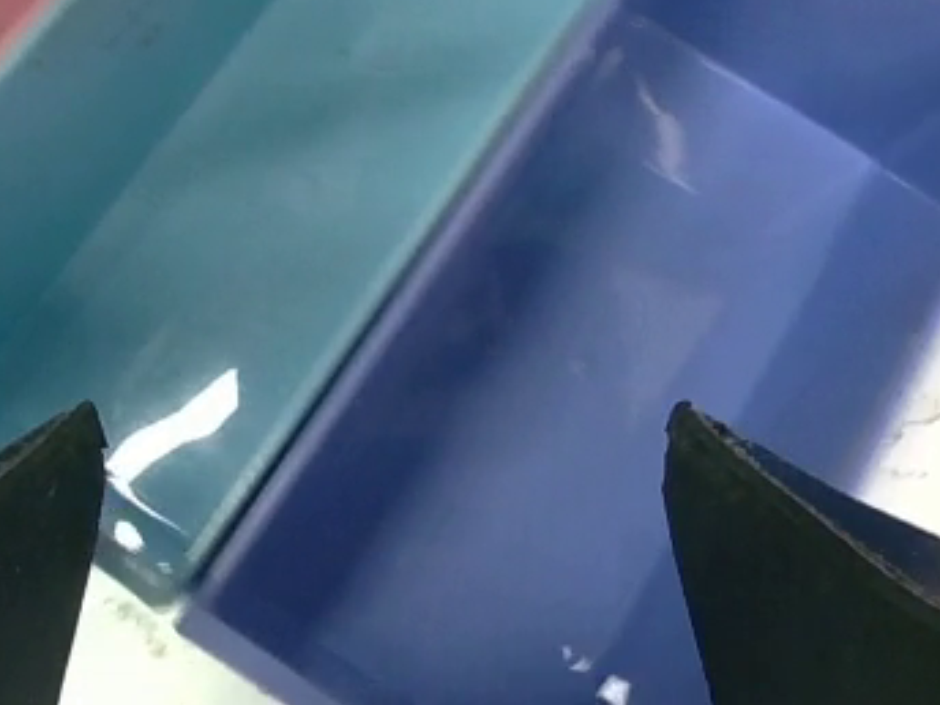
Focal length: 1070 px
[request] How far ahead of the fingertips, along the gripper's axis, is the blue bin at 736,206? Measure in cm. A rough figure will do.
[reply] roughly 9 cm
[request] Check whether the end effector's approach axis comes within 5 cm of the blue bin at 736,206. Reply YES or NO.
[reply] NO
